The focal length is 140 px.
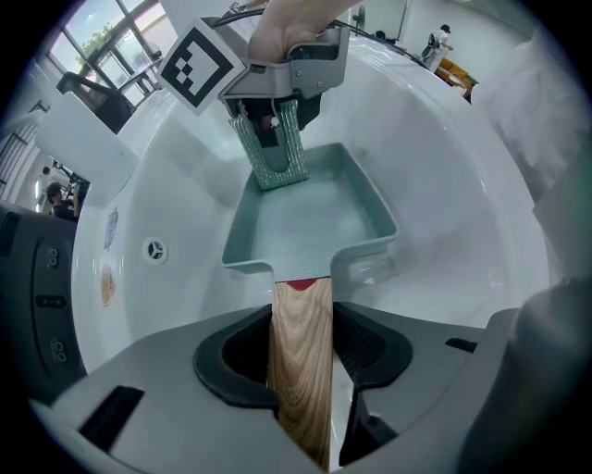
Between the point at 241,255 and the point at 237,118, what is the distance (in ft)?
0.549

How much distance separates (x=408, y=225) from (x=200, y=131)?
0.364 meters

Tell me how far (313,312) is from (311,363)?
0.102 ft

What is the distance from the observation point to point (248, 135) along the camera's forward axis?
150 mm

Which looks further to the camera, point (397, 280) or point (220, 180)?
point (220, 180)

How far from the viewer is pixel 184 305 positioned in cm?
11.5

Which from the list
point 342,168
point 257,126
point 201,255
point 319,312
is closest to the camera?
point 319,312

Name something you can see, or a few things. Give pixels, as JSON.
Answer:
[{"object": "white sink", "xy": [444, 185]}, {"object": "wooden handle", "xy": [298, 390]}]

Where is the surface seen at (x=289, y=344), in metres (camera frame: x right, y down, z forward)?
(-0.006, 0.065, 0.072)

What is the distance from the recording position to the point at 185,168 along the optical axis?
0.515 feet

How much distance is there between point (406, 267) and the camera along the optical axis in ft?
0.470

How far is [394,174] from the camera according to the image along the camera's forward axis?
179 millimetres

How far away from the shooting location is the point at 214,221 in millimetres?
194

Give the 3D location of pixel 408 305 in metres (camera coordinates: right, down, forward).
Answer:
(0.124, 0.079, 0.126)

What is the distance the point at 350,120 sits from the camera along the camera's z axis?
0.212 meters

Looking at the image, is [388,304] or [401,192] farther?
[401,192]

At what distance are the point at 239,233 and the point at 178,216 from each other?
3.15 inches

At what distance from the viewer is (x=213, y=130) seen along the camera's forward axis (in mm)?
212
